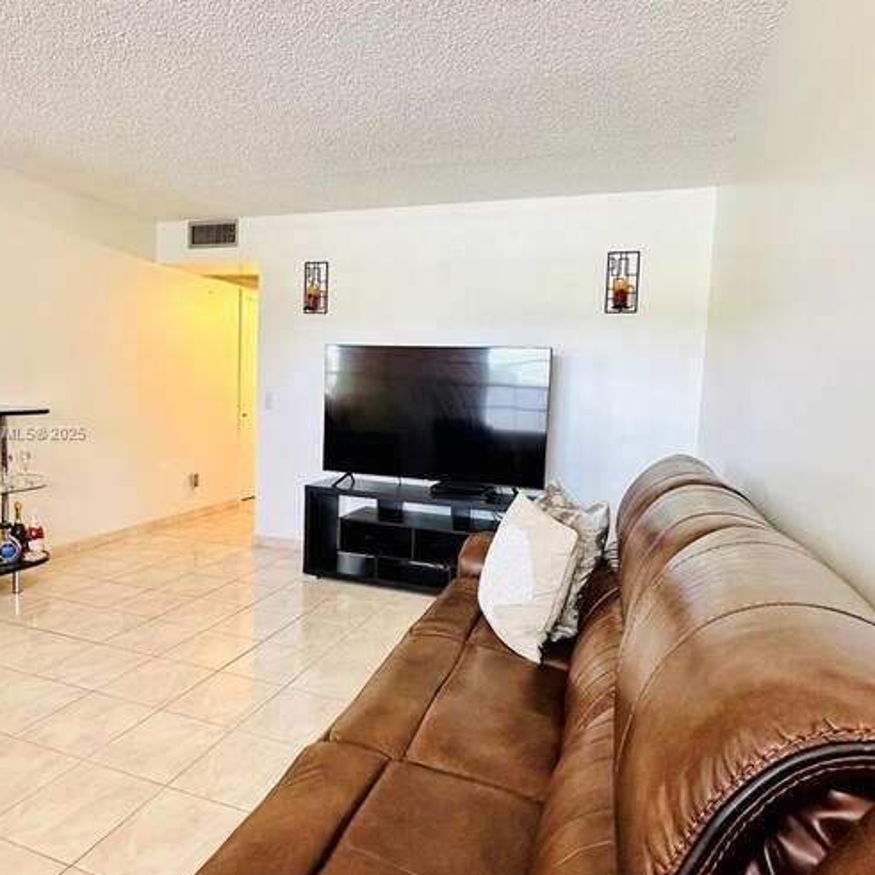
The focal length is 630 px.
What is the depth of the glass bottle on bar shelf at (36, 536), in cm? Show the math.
Edges: (37, 507), (34, 566)
Physical size ≈ 34.4 cm
Size in the image = √((37 - 34)² + (566 - 507)²) = 59 px
Depth = focal length × physical size / size in the image = 630 × 34.4 / 59 = 367.3 cm
